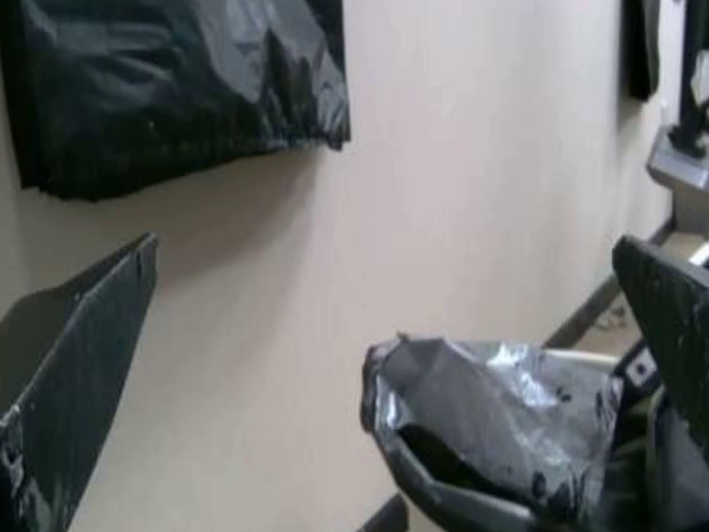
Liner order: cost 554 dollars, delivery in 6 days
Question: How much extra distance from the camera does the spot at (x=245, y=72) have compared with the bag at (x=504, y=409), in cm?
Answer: 9.1 cm

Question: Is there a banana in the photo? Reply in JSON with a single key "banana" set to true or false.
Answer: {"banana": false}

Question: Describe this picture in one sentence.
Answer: Two dark gripper fingers reach toward a bin lined with a black plastic bag beside a pale wall, with more black plastic hanging at the upper left.

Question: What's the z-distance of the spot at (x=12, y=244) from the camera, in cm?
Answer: 34.4 cm

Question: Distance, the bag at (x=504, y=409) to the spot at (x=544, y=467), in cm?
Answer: 2.8 cm

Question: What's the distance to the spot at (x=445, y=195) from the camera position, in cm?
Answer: 76.4 cm

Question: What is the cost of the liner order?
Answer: 554 dollars

